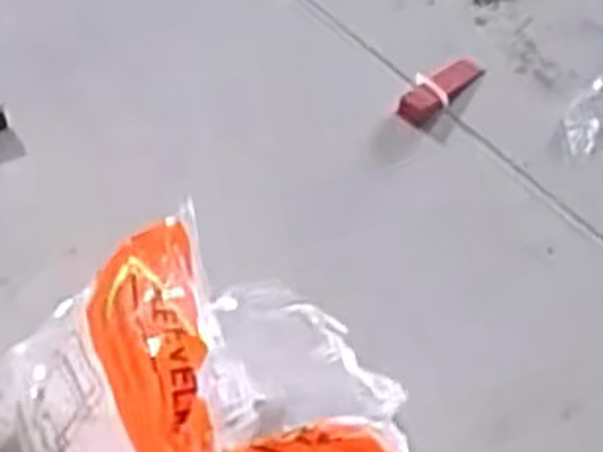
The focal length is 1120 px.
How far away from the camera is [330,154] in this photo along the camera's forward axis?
729 mm

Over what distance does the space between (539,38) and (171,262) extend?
0.365 metres

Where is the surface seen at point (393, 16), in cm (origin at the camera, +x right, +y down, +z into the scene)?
(6.7, -15.3, 81.3)

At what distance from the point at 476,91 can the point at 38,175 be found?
29.2 centimetres

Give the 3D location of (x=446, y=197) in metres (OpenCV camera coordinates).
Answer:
(0.093, -0.018, 0.712)

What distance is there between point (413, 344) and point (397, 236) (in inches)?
2.95

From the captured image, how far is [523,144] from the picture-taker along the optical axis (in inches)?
28.99

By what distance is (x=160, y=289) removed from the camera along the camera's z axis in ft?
1.800

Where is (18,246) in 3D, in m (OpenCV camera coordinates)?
(-0.166, 0.011, 0.697)

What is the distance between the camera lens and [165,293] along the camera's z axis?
1.799 feet

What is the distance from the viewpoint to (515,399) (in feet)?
2.033

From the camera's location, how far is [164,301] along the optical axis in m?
0.542

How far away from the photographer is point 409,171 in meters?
0.724

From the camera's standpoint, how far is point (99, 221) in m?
0.704

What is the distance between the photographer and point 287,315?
0.614 m
